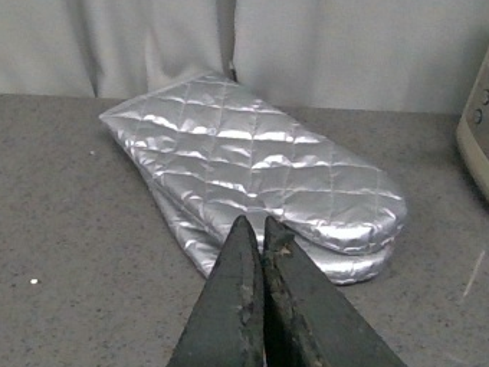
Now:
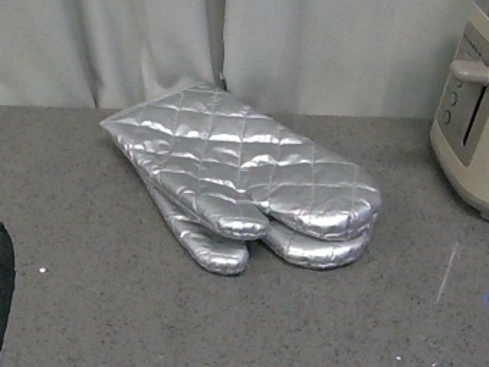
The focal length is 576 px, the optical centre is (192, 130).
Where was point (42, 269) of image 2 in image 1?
[33, 281]
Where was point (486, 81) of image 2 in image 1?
out of view
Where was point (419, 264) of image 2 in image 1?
[446, 279]
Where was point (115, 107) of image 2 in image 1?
[116, 97]
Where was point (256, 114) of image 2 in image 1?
[269, 108]
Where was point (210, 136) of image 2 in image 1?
[219, 132]
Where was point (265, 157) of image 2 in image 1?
[278, 158]
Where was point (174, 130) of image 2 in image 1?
[180, 125]
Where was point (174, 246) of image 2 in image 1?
[178, 256]
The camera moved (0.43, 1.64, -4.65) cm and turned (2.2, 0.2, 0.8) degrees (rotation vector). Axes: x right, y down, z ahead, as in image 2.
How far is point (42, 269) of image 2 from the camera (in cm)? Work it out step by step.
Same point in image 1: (33, 281)
Lens distortion: small
Corrected for the turn = (33, 281) rotated by (-2.2, -0.2, -0.8) degrees = (31, 307)
Shift in y = 307 - 269 = 38 px
Pixels from centre = 307 - 130 = 177 px
Depth = (focal length · move down - pixels from centre · move ahead) / shift = (576 · 1.64 - 177 · (-4.65)) / 38 = (944.64 - (-823.05)) / 38 = 1767.69 / 38 = 46.5 cm
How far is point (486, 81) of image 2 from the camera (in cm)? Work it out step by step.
Same point in image 1: out of view, so can't triangulate
Depth by eye ≈ 48.2 cm
